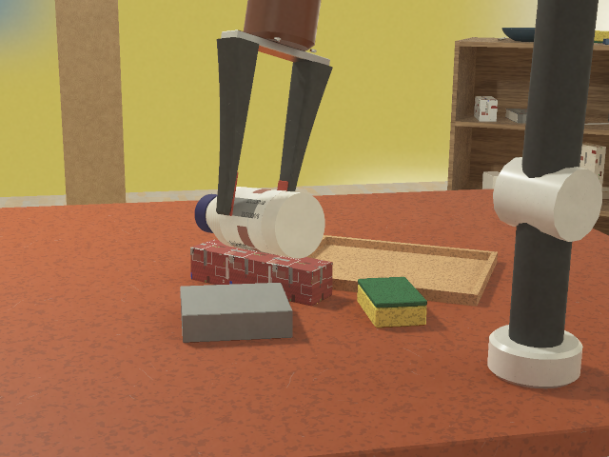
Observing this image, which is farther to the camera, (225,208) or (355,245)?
(355,245)

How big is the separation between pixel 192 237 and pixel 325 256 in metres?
0.223

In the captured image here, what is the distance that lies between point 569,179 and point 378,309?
0.913 ft

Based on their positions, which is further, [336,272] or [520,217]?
[336,272]

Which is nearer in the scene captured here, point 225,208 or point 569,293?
point 225,208

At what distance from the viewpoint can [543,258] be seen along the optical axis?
830 millimetres

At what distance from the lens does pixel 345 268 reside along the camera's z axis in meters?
1.202

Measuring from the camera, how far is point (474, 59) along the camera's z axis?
3.221 metres

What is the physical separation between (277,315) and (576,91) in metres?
0.377

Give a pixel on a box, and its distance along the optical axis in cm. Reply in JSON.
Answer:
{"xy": [263, 268], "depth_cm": 108.9}

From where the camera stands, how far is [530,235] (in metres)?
0.831

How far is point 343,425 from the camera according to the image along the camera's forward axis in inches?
30.34

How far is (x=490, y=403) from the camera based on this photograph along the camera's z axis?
2.674ft

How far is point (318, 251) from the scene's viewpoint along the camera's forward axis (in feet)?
4.185

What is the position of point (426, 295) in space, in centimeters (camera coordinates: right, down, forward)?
(14.7, 8.1, 108.5)

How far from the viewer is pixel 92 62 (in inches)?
165.58

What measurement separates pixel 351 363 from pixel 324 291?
19.4 cm

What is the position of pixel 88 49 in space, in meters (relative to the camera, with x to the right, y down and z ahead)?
(-1.000, -0.827, 4.188)
